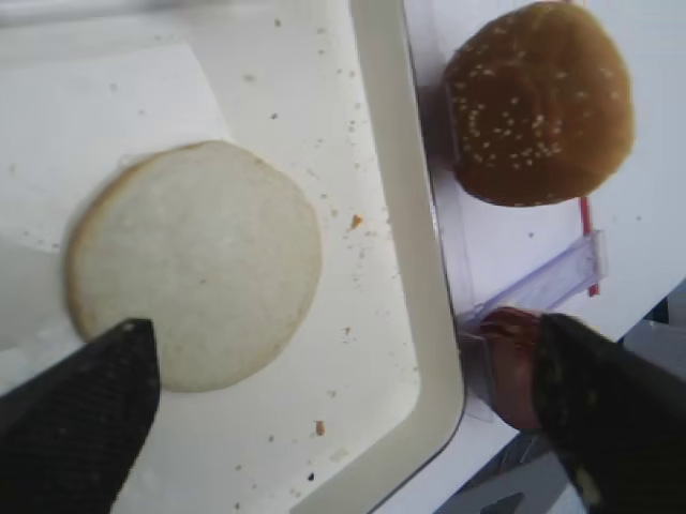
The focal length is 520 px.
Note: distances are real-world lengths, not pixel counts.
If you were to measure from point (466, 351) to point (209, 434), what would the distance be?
0.471 ft

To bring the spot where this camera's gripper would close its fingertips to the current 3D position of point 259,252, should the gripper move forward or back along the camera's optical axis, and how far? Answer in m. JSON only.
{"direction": "forward", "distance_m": 0.090}

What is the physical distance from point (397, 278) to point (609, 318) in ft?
0.80

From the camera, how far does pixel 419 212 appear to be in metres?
0.26

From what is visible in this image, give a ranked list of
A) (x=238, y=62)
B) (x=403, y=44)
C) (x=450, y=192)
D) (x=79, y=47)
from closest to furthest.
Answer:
(x=79, y=47)
(x=238, y=62)
(x=403, y=44)
(x=450, y=192)

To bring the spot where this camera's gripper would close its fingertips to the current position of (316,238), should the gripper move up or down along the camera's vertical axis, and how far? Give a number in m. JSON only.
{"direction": "up", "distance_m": 0.025}

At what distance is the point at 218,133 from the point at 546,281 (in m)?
0.25

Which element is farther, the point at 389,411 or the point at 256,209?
the point at 389,411

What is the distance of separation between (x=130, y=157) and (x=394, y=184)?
0.12 m

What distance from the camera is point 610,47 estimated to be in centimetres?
20.9

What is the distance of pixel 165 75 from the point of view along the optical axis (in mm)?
192

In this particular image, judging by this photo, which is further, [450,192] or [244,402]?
[450,192]

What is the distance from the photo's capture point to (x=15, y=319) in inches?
6.74

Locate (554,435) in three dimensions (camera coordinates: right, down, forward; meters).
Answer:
(0.044, 0.043, 0.112)

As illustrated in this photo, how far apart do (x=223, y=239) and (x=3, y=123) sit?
3.13 inches

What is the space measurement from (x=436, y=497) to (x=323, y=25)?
26.6 cm

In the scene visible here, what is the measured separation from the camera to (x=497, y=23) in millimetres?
227

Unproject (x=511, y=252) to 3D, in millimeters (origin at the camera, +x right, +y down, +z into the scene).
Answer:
(108, 13, 338)

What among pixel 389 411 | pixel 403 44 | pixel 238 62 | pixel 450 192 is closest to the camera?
pixel 238 62

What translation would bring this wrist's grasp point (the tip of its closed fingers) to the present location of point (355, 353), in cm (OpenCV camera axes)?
(0.4, 3.3, 14.1)

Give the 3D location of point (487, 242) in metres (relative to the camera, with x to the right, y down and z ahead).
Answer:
(0.087, 0.006, 0.321)

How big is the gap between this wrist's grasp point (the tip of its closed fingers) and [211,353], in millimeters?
101

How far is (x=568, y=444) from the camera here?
10.6 centimetres

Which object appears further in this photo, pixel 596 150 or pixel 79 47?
pixel 596 150

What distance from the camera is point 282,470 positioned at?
0.24 meters

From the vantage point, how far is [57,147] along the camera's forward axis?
0.17 meters

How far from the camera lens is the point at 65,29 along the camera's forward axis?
171 mm
